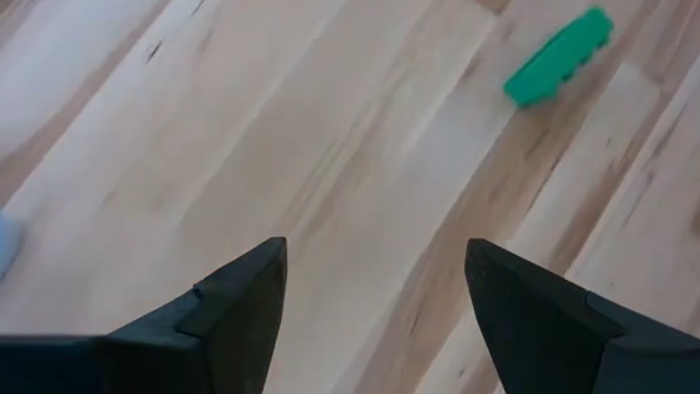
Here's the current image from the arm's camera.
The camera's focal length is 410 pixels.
width across the green block (mm)	26
the green block depth (from camera) (mm)	247
